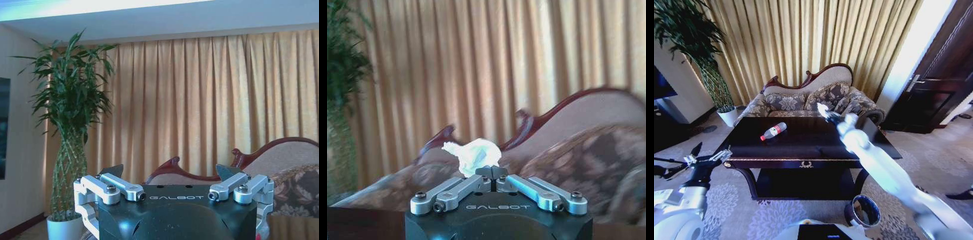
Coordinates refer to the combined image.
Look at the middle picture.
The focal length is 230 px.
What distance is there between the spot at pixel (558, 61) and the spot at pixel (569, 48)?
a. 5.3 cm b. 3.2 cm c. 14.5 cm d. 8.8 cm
c.
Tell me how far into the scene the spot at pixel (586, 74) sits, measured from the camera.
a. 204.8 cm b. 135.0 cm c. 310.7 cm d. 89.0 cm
a.
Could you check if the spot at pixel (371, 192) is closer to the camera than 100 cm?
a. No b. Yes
a.
